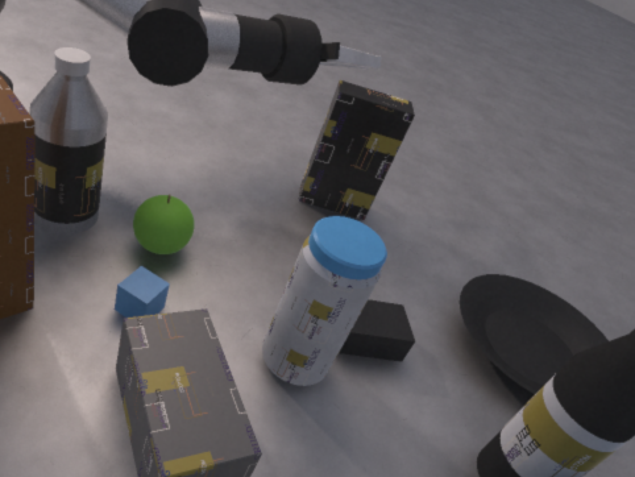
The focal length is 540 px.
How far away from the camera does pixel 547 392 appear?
0.432 metres

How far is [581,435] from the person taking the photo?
408 millimetres

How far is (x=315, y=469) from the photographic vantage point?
1.433ft

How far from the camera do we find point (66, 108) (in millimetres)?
453

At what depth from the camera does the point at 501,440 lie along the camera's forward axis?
0.470m

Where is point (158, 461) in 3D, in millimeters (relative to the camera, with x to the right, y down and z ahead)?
(-99, 138, 330)

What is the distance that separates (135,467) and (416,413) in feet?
0.841

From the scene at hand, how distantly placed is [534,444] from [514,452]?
2.2 centimetres

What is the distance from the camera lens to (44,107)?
17.80 inches

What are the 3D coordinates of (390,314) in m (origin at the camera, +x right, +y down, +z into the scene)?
(0.071, 0.075, 0.556)

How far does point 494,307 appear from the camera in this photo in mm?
666

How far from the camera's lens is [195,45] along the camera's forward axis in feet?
1.735
